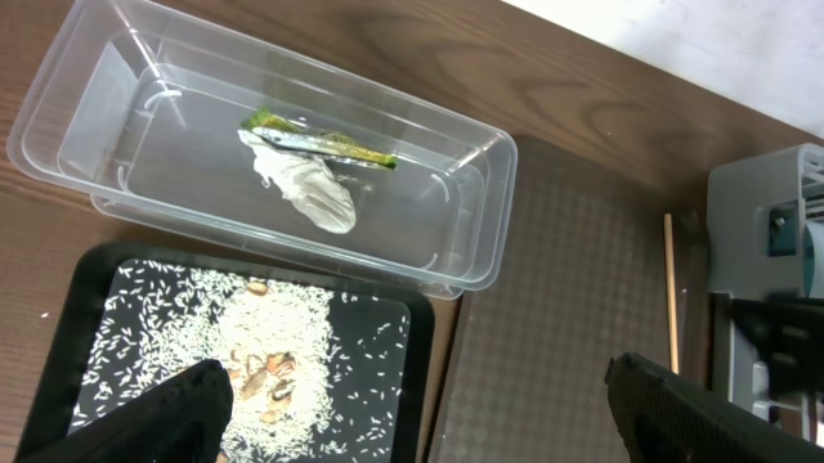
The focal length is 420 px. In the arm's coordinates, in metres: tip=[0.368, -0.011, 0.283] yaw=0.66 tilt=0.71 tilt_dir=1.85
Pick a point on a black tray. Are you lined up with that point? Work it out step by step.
Black tray: at (58, 390)
Going straight down, the gripper lands at: (309, 330)
Gap right in the picture ≈ -0.174 m
Gap up in the picture ≈ -0.043 m
Picture right, in the arm's axes = (cos(yaw), sin(yaw)) = (cos(0.66), sin(0.66)) = (0.790, 0.613)
Picture up, in the arm's axes = (-sin(yaw), cos(yaw)) = (-0.613, 0.790)
Move = gap right × picture right + gap up × picture up = -0.174 × (0.790, 0.613) + (-0.043) × (-0.613, 0.790) = (-0.111, -0.141) m
New position = tip + move = (0.368, -0.011) + (-0.111, -0.141) = (0.257, -0.152) m
Length of the move = √((-0.111)² + (-0.141)²) = 0.179 m
Lined up (within 0.02 m)? 0.179 ≥ 0.02, so no
